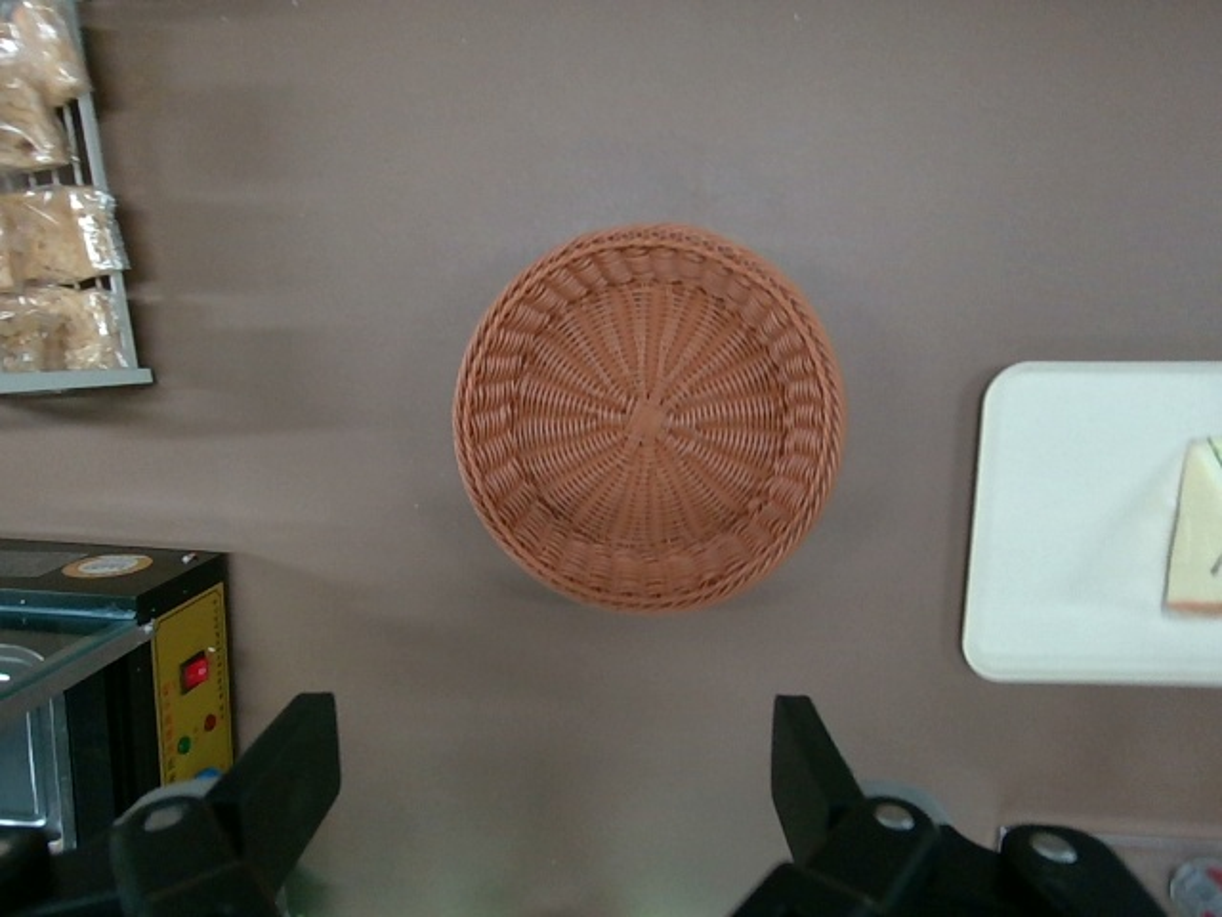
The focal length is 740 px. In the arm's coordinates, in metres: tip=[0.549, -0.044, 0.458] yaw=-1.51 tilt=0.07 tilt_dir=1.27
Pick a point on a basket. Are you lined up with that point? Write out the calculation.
Basket: pixel (648, 417)
Where the gripper would land: (635, 455)
Gap right in the image ≈ 0.011 m
Gap up in the image ≈ 0.031 m
Image right, in the arm's axes = (cos(yaw), sin(yaw)) = (cos(-1.51), sin(-1.51)) = (0.061, -0.998)
Image up, in the arm's axes = (-sin(yaw), cos(yaw)) = (0.998, 0.061)
Move = gap right * image right + gap up * image up = 0.011 * (0.061, -0.998) + 0.031 * (0.998, 0.061) = (0.032, -0.009) m
Goal = tip + move = (0.549, -0.044) + (0.032, -0.009) = (0.581, -0.053) m
Length of the move = sqrt(0.032^2 + (-0.009)^2) = 0.033 m
Lined up (within 0.02 m)? 0.033 >= 0.02, so no
